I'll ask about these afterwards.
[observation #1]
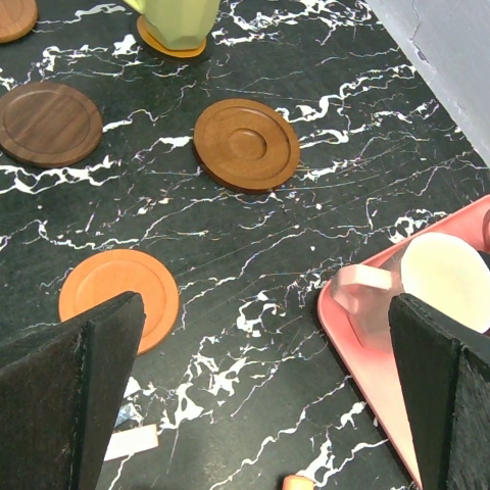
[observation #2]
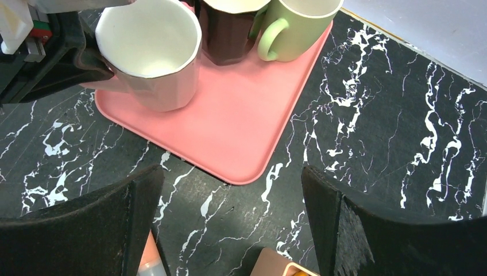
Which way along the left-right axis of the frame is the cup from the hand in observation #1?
right
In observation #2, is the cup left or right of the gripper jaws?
left
